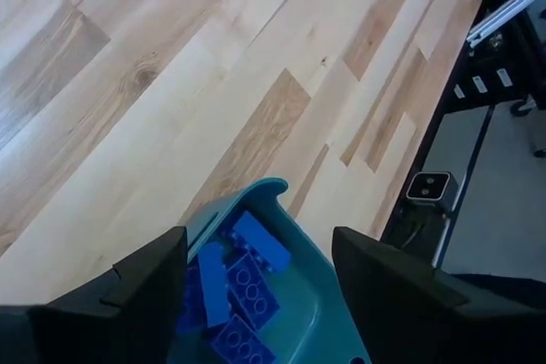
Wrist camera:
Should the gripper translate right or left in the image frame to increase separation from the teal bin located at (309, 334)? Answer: left
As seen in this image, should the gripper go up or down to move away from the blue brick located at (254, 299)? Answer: up
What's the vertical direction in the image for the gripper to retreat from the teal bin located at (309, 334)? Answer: up
